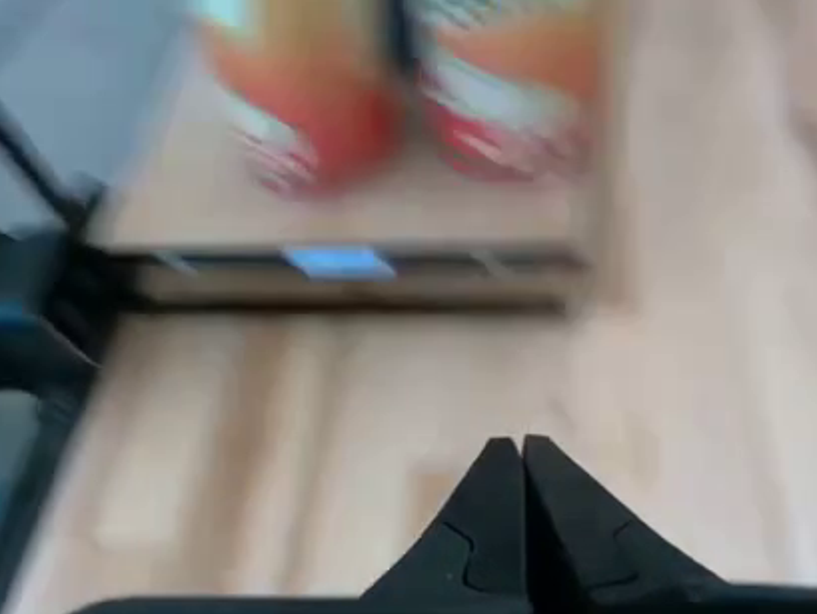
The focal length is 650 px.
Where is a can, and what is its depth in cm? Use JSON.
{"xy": [298, 45], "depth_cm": 21.2}
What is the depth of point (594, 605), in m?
0.062
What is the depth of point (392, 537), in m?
0.235
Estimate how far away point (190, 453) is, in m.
0.260
